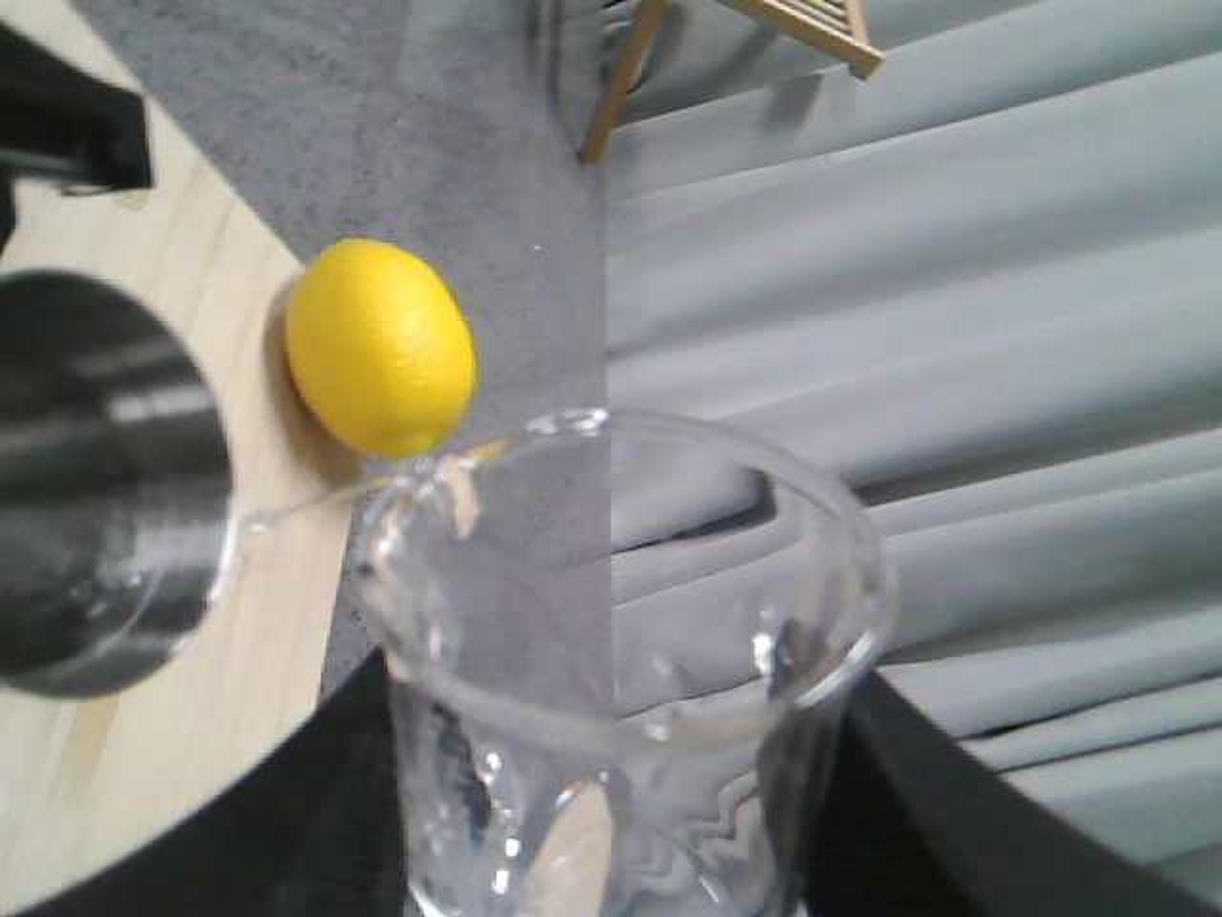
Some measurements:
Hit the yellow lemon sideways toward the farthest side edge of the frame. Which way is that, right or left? Right.
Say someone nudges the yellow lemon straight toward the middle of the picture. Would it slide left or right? Right.
